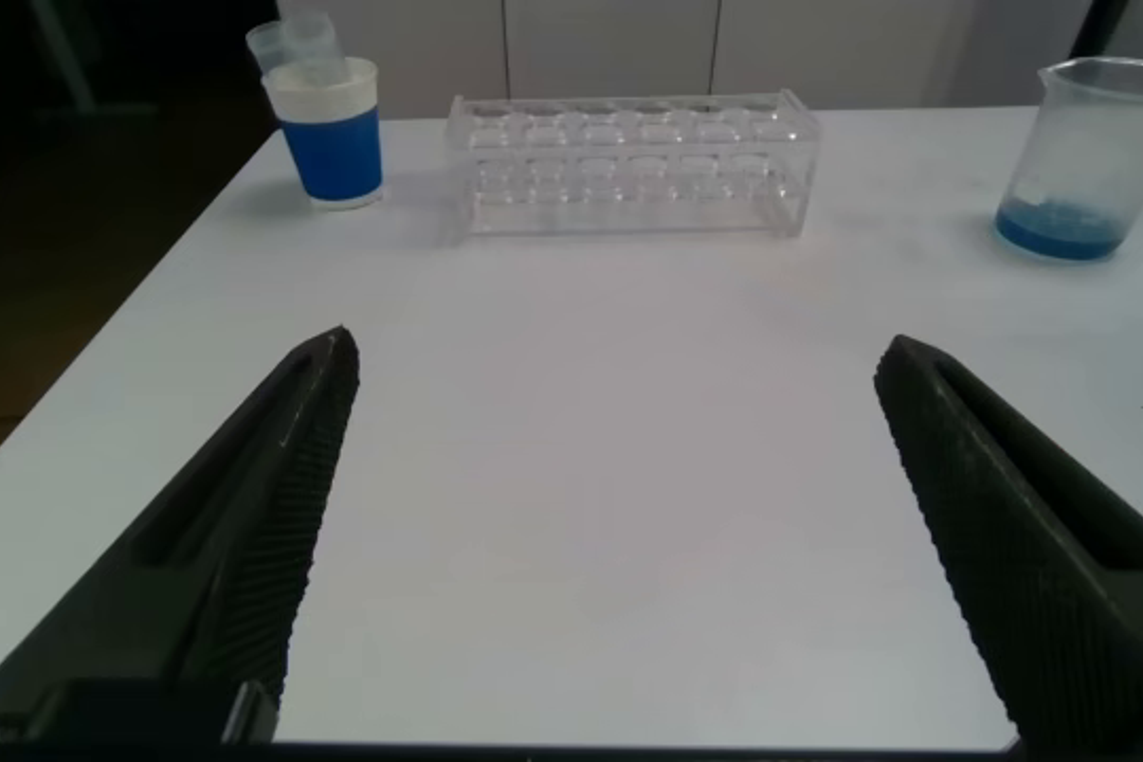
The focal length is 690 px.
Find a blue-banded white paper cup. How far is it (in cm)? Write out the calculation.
Position in the image: (327, 115)
Endpoints: (321, 88), (333, 208)
Apparent size = √((333 − 321)² + (208 − 88)²) = 121 px
Physical size ≈ 8.5 cm
Distance from the camera = focal length × physical size / apparent size = 690 × 8.5 / 121 = 48.5 cm
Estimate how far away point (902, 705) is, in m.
0.22
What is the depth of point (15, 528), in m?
0.29
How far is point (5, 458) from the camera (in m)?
0.32
